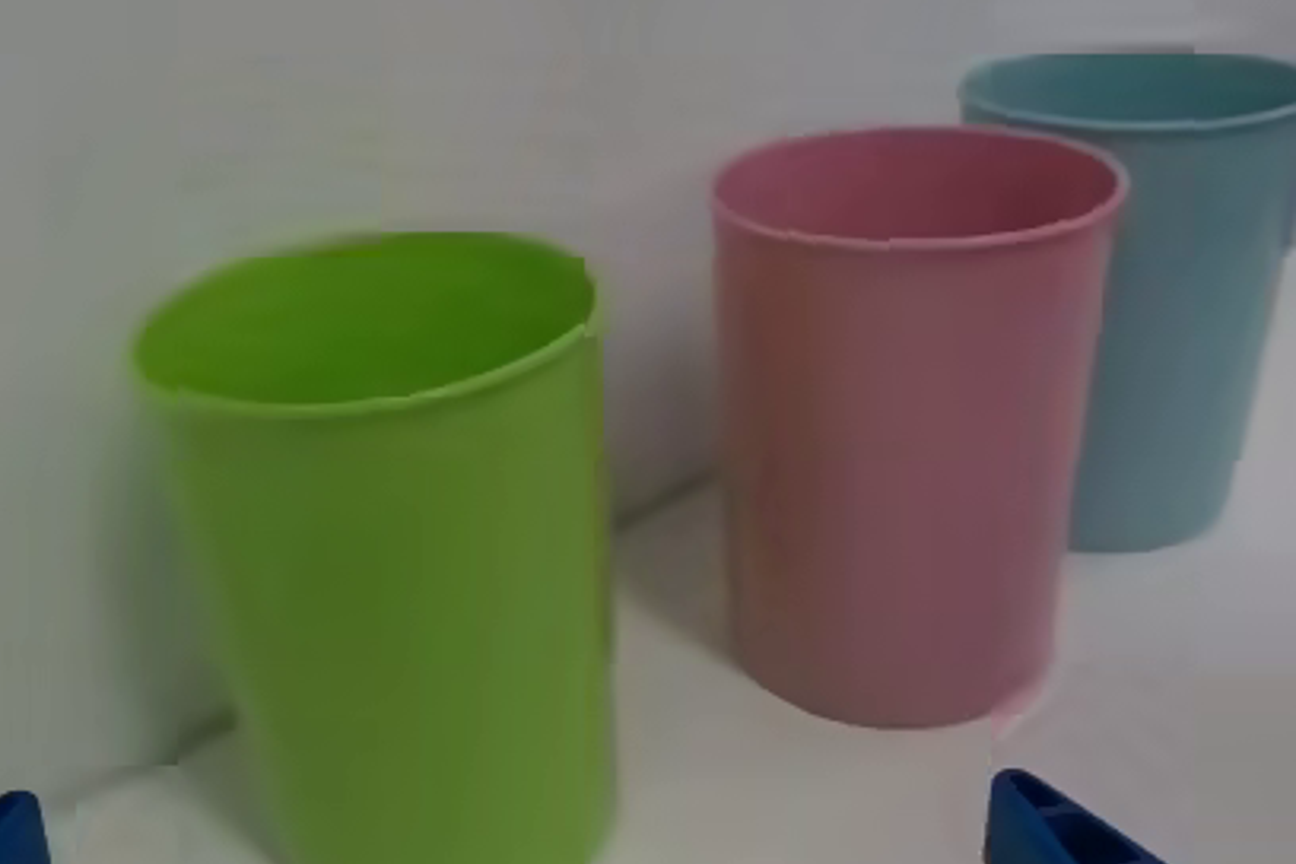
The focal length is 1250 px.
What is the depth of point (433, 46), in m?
0.528
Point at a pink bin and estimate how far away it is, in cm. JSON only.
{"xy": [906, 373], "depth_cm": 46.2}
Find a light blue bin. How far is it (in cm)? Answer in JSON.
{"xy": [1215, 160], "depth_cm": 53.9}
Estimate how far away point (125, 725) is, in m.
0.553
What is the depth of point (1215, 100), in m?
0.636
